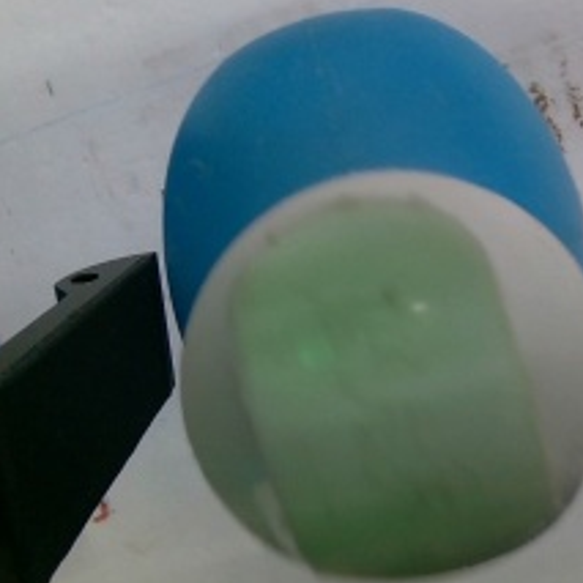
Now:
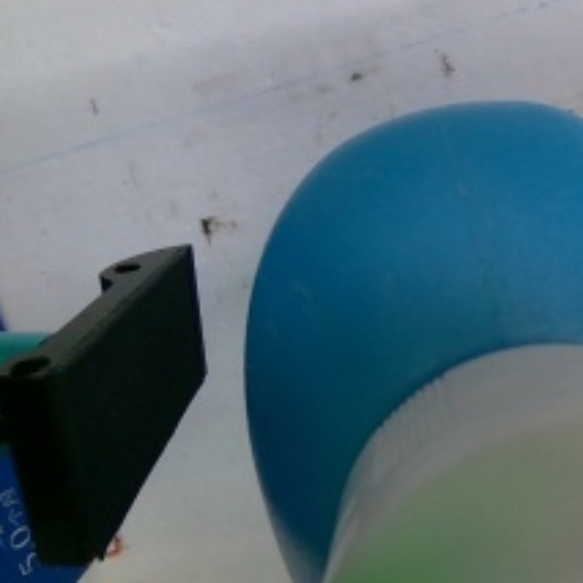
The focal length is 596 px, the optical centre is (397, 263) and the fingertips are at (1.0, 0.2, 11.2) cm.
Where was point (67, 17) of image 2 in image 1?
[16, 2]
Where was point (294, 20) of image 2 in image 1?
out of view
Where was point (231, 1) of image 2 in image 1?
out of view
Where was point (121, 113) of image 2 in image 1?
[76, 93]
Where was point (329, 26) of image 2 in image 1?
out of view
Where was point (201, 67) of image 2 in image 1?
[150, 43]
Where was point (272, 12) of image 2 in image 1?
out of view
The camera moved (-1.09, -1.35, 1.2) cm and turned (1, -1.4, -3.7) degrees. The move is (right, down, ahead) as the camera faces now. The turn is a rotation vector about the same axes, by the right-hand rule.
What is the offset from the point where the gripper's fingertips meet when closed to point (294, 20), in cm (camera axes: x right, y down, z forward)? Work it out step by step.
Match in image 1: out of view, so can't triangulate
Depth ≈ 20.8 cm
Right of the camera = (x − centre x) × depth ÷ focal length = (294 − 397) × 20.8 ÷ 596 = -3.6 cm
Down from the camera = (y − centre y) × depth ÷ focal length = (20 − 263) × 20.8 ÷ 596 = -8.5 cm
Offset = (right, down, depth) − fingertips = (-3.6, -8.5, 20.8) − (1.0, 0.2, 11.2) = (-4.6, -8.7, 9.6) cm
Between the fingers? no
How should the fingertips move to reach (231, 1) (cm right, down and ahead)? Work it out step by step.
Match in image 1: out of view, so can't triangulate
Depth ≈ 20.7 cm
Right of the camera = (x − centre x) × depth ÷ focal length = (231 − 397) × 20.7 ÷ 596 = -5.8 cm
Down from the camera = (y − centre y) × depth ÷ focal length = (1 − 263) × 20.7 ÷ 596 = -9.1 cm
Offset = (right, down, depth) − fingertips = (-5.8, -9.1, 20.7) − (1.0, 0.2, 11.2) = (-6.8, -9.3, 9.5) cm
Between the fingers? no
